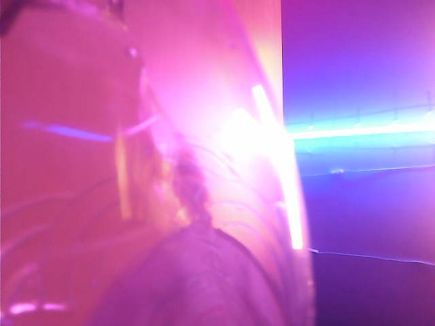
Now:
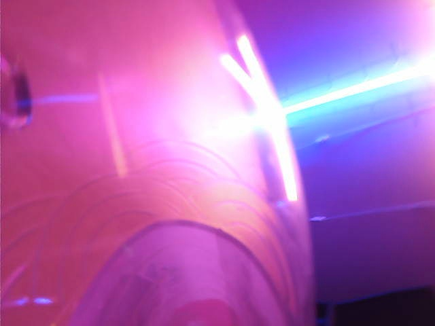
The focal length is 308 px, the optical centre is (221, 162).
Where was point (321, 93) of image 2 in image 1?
[344, 126]
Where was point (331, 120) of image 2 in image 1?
[349, 155]
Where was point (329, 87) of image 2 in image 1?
[354, 121]
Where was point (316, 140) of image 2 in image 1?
[331, 171]
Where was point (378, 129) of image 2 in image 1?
[396, 173]
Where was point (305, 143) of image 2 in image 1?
[319, 172]
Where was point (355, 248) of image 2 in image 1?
[348, 289]
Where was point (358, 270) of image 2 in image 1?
[348, 312]
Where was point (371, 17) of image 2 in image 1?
[409, 62]
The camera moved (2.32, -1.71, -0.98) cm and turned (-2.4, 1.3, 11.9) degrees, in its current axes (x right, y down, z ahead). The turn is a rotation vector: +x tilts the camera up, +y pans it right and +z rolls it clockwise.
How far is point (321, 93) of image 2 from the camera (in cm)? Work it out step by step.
Match in image 1: (344, 126)
Lens distortion: small
Without the rotation = (344, 126) rotated by (2.4, -1.3, -11.9) degrees = (326, 89)
Disparity in x = 326 - 321 = 5 px, too small to triangulate
Depth by eye ~ 165.0 cm
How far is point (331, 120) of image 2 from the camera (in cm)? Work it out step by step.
Match in image 1: (349, 155)
Lens distortion: small
Without the rotation = (349, 155) rotated by (2.4, -1.3, -11.9) degrees = (336, 117)
Disparity in x = 336 - 331 = 5 px, too small to triangulate
Depth by eye ~ 164.4 cm
